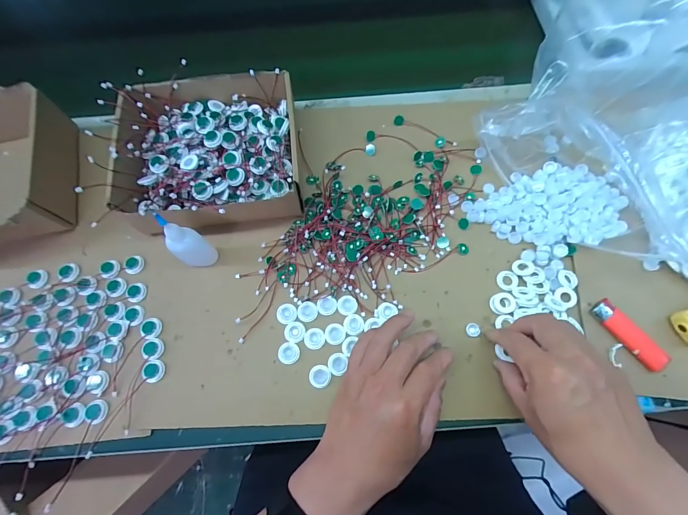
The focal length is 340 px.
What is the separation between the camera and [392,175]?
448mm

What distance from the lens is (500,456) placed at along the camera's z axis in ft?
1.531

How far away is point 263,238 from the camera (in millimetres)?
439

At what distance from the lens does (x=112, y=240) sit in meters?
0.429

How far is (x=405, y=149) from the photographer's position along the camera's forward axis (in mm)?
462

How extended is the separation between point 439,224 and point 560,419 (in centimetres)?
23.2

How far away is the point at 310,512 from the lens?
0.281m

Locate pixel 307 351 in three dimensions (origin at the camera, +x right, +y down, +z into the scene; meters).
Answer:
(-0.040, 0.104, 0.374)

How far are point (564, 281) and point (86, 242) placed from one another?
577 millimetres

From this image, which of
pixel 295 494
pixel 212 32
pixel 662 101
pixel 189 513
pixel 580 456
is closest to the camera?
pixel 580 456

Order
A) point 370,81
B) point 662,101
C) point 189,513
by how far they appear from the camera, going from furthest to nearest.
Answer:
point 189,513 → point 370,81 → point 662,101

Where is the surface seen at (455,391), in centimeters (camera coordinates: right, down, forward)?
(11.6, 14.1, 35.6)

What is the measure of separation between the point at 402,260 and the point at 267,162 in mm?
200

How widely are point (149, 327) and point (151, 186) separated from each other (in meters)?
0.166

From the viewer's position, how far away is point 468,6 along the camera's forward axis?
22.48 inches

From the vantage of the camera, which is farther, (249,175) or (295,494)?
(249,175)

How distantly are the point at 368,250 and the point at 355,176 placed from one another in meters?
0.109

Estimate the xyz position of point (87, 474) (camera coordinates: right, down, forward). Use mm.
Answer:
(-592, 501, 783)

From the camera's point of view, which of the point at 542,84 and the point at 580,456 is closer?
the point at 580,456

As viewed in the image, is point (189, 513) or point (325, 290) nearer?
point (325, 290)

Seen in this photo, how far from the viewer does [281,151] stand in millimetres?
415

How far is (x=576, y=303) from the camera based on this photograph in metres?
0.375

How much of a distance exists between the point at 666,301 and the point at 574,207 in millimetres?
146
